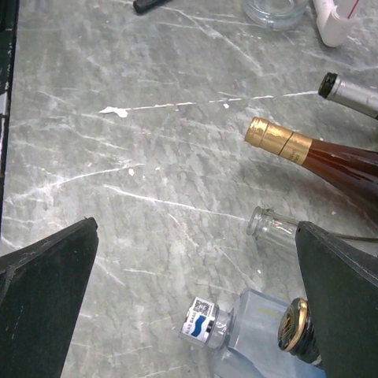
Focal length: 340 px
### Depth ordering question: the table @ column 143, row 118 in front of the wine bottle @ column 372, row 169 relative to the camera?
No

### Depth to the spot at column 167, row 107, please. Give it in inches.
16.4 inches

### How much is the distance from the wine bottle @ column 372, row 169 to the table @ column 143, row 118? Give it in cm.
25.5 centimeters

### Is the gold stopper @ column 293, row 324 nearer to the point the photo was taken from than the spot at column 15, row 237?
Yes

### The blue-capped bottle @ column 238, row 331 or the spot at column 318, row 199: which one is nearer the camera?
The blue-capped bottle @ column 238, row 331

